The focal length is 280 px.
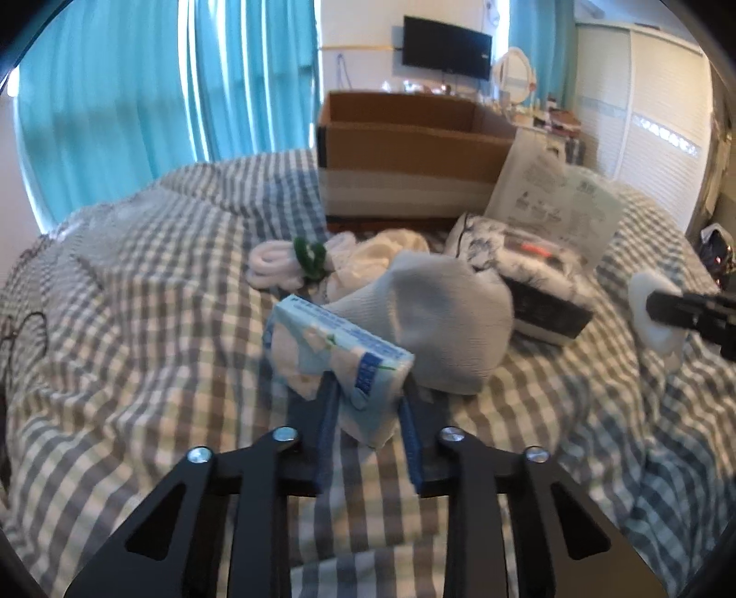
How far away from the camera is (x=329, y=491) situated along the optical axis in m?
0.12

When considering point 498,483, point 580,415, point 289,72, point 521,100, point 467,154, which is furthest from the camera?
point 521,100

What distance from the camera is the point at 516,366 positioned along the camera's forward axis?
164 millimetres

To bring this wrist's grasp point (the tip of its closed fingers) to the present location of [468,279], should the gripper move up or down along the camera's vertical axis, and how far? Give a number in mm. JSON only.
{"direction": "up", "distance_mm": 50}

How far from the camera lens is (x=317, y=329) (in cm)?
11.8

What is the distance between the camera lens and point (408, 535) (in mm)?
106

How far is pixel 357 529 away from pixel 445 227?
26.7 cm

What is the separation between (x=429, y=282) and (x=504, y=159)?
0.17 m

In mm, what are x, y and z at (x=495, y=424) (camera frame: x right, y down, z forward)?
(72, 64, 137)

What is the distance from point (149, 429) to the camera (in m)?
0.11

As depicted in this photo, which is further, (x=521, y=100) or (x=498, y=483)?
(x=521, y=100)

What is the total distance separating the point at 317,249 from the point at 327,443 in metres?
0.16

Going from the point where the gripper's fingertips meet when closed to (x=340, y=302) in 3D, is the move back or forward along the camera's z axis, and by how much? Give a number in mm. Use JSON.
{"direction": "forward", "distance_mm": 21}

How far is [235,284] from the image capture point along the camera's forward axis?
0.19 meters

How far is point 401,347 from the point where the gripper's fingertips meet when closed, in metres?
0.03

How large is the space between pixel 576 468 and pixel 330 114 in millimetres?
437

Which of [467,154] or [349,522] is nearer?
[349,522]

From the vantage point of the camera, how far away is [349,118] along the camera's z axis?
1.042 feet

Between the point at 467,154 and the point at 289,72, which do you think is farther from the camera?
the point at 289,72

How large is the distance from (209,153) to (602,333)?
89.06 inches

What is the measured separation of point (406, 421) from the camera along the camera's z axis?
8.8 centimetres

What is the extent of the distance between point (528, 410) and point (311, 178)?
14.23 inches

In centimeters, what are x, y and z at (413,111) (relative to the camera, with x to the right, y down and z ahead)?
(6.6, -27.2, 31.6)

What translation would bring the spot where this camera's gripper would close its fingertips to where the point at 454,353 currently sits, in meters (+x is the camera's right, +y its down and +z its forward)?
(0.045, -0.013, 0.006)

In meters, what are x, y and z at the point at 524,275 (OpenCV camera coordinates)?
(0.101, -0.022, 0.160)

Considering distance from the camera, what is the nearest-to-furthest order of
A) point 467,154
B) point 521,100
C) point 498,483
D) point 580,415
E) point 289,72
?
point 498,483, point 580,415, point 467,154, point 289,72, point 521,100

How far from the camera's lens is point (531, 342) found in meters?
0.18
